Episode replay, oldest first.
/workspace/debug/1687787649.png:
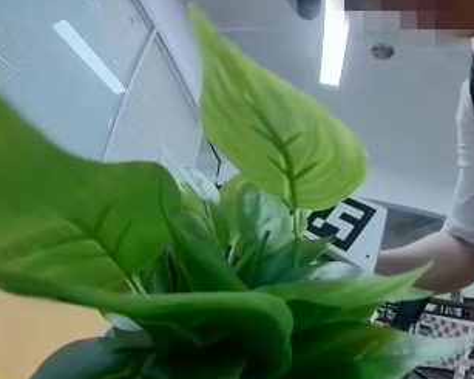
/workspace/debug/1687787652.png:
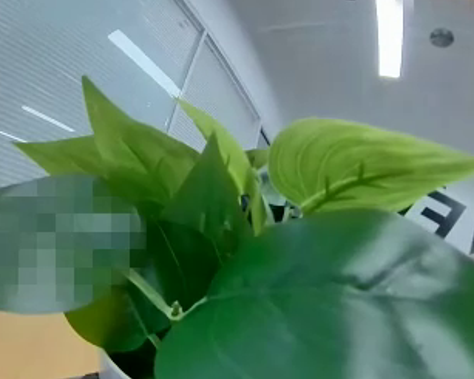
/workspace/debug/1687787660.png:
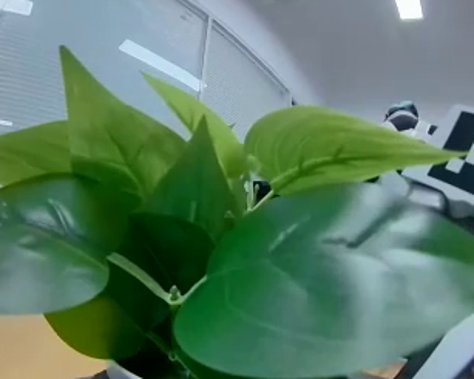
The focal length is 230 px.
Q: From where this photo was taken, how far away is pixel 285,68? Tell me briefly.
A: Close to 96.2 inches.
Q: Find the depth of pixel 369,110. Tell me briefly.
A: 117.1 inches or so.
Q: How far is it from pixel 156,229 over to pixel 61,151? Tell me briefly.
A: Roughly 2.3 inches.
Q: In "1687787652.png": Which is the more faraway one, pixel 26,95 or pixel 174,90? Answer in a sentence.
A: I'd go with pixel 174,90.
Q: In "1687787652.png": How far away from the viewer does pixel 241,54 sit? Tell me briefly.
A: 86.5 inches from the camera.
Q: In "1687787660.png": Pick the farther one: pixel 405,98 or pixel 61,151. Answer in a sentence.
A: My answer is pixel 405,98.
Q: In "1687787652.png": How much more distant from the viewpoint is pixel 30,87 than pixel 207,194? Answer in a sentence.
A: Pixel 30,87 is 23.2 inches farther back.
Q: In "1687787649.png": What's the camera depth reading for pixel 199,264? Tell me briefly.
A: Maybe 3.6 inches.
